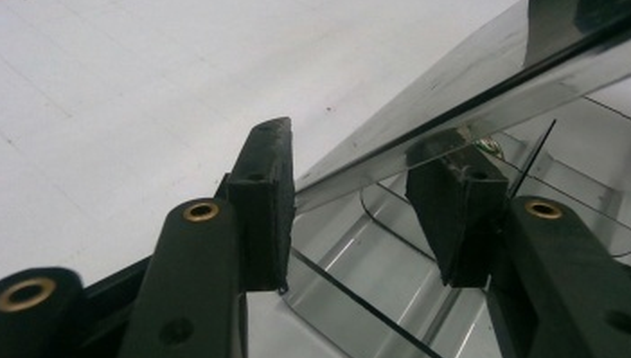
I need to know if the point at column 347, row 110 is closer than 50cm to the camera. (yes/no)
Yes

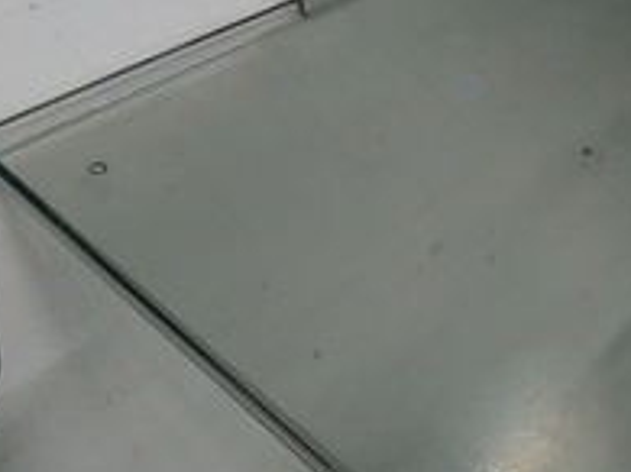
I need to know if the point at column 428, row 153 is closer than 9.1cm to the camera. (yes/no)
No

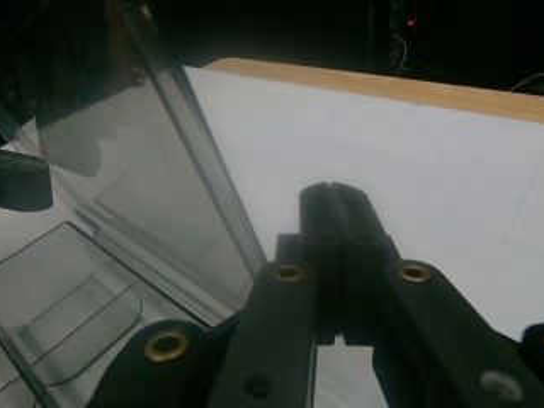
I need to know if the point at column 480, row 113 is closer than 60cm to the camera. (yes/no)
Yes

